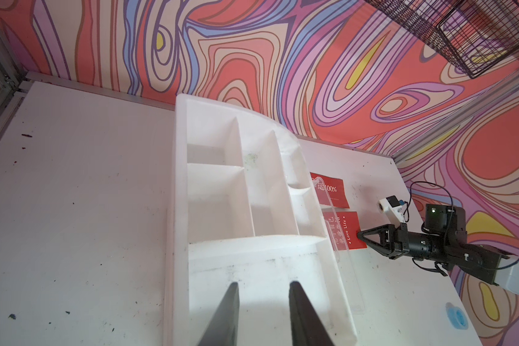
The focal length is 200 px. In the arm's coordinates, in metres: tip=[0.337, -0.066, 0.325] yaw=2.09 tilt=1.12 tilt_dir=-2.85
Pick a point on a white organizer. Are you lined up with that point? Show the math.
White organizer: at (250, 234)
Where the gripper would land if lowered straight down: (183, 317)
Gap right in the picture ≈ 0.014 m
Gap up in the picture ≈ 0.048 m
Picture right, in the arm's axes = (cos(yaw), sin(yaw)) = (cos(2.09), sin(2.09)) = (-0.496, 0.868)
Picture up, in the arm's axes = (-sin(yaw), cos(yaw)) = (-0.868, -0.496)
Move = gap right * picture right + gap up * picture up = 0.014 * (-0.496, 0.868) + 0.048 * (-0.868, -0.496) = (-0.049, -0.012) m
Target = tip + move = (0.337, -0.066) + (-0.049, -0.012) = (0.288, -0.078) m
Length of the move = sqrt((-0.049)^2 + (-0.012)^2) = 0.050 m
Lined up (within 0.02 m)? 0.050 >= 0.02, so no
